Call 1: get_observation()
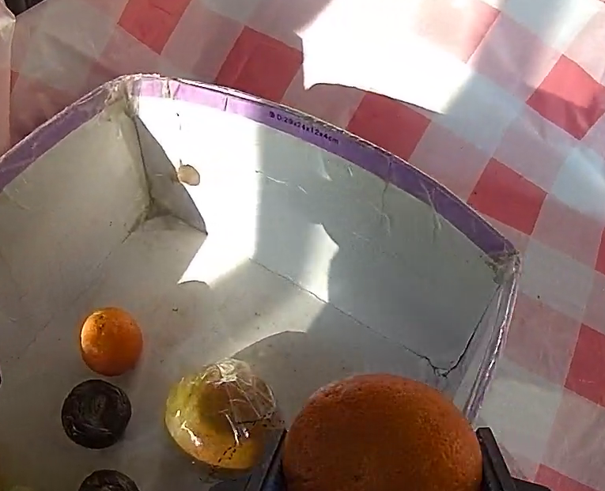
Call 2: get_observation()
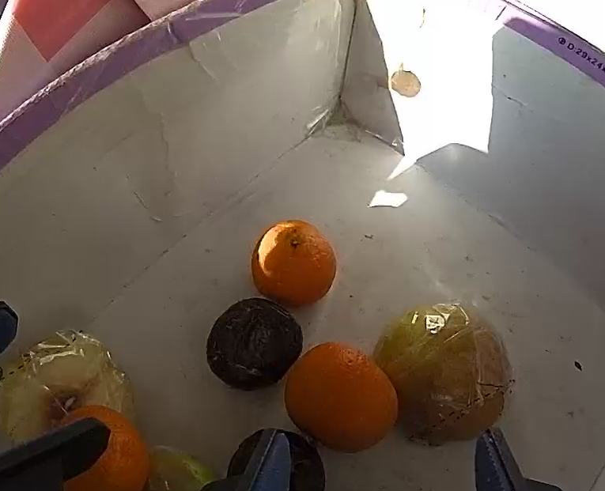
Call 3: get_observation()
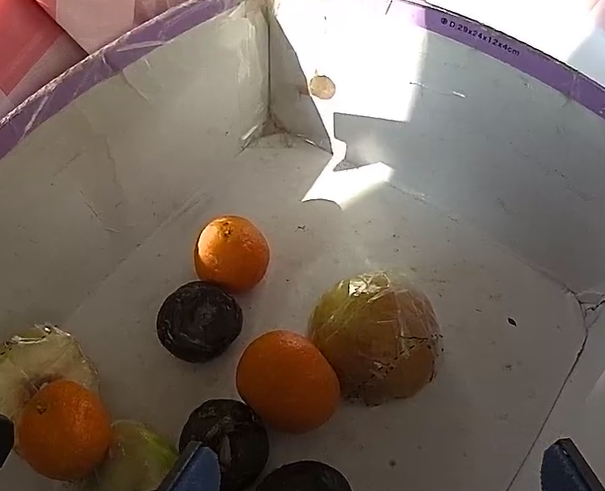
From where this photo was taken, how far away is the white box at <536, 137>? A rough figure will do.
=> It's roughly 0.21 m from the lens.
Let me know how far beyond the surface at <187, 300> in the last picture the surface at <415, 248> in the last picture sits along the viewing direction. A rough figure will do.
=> Something like 0.04 m.
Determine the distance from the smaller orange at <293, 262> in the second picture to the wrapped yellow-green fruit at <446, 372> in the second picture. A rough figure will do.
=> That's roughly 0.08 m.
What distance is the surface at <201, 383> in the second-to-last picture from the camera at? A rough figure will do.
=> Roughly 0.22 m.
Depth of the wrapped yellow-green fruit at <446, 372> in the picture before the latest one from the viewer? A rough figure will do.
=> Depth: 0.18 m.
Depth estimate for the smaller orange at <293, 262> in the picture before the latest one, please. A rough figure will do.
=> About 0.21 m from the camera.
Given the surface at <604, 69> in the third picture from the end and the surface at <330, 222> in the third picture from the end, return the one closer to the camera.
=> That's the surface at <330, 222> in the third picture from the end.
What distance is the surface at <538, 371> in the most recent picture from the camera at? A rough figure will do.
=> Roughly 0.22 m.
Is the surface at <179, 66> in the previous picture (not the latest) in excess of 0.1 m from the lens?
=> yes
